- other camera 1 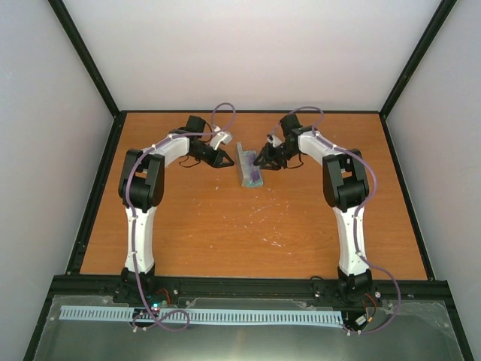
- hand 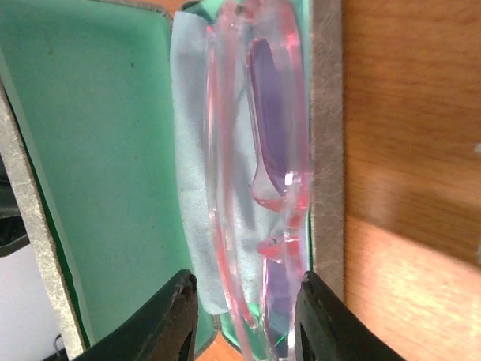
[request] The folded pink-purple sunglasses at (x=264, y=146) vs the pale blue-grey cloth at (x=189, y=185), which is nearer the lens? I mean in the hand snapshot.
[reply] the folded pink-purple sunglasses
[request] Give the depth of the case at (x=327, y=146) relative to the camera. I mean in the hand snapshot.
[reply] 0.094 m
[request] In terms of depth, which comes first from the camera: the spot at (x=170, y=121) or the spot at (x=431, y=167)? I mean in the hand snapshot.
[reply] the spot at (x=431, y=167)
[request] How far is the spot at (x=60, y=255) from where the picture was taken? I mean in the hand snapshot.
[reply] 0.103 m
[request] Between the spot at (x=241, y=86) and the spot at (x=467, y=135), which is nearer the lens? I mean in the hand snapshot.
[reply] the spot at (x=467, y=135)
